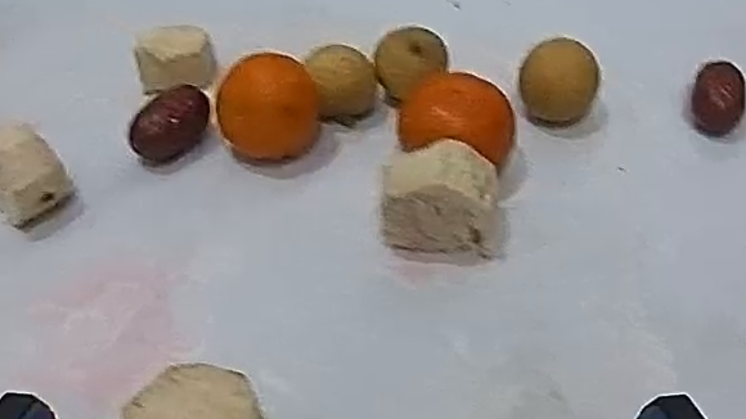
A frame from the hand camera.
Question: For the orange at pixel x=264, y=95 to end up at the round tan fruit at pixel x=557, y=77, does it shift right or left?
Answer: right

Question: Is the width of the orange at pixel x=264, y=95 greater than 5.5 centimeters?
Answer: no

